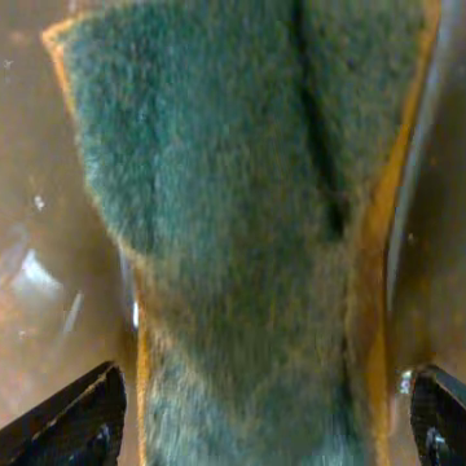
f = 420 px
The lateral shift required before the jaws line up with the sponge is 0.5cm to the left.
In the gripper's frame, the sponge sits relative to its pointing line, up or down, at 6.3cm up.
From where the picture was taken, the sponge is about 6.8cm away.
